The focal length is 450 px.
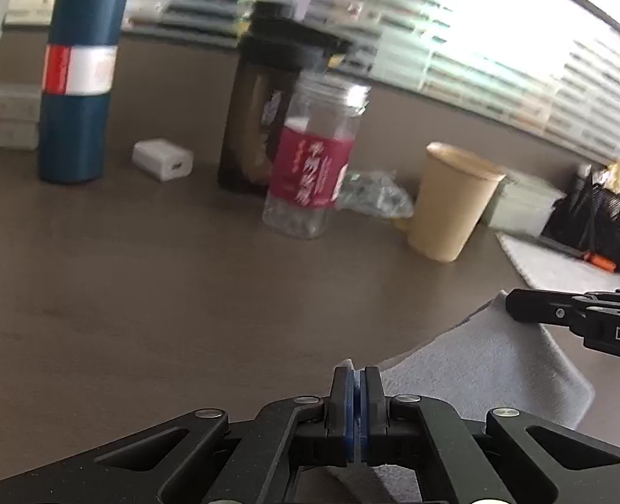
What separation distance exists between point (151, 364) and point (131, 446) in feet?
0.485

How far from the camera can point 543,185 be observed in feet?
1.857

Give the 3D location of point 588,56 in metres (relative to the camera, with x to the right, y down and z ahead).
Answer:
(0.401, -0.297, 0.528)

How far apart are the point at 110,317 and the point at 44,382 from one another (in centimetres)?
6.3

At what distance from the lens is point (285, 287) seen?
31.5 cm

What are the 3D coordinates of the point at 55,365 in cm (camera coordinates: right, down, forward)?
(-13.0, 5.5, 19.7)

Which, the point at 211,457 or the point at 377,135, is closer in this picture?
the point at 211,457

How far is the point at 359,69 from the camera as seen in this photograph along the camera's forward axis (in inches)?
20.19

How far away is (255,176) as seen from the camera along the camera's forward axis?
43.4 cm

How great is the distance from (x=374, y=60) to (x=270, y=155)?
200 millimetres

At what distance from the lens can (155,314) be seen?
254 mm

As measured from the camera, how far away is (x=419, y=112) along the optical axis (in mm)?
536

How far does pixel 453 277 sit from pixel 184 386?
0.270m

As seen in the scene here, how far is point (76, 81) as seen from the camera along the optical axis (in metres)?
0.332

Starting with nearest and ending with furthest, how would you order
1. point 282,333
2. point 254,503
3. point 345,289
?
point 254,503 < point 282,333 < point 345,289

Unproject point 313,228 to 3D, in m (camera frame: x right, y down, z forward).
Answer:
(0.003, -0.020, 0.390)

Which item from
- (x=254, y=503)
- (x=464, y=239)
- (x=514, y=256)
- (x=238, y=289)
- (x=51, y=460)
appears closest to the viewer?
(x=254, y=503)

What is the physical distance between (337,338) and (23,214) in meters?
0.266

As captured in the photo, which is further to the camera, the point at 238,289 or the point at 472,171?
the point at 472,171

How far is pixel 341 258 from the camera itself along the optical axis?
37.4 centimetres

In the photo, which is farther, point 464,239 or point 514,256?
point 514,256

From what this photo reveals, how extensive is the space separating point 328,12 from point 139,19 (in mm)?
219

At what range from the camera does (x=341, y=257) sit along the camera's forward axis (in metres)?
0.374
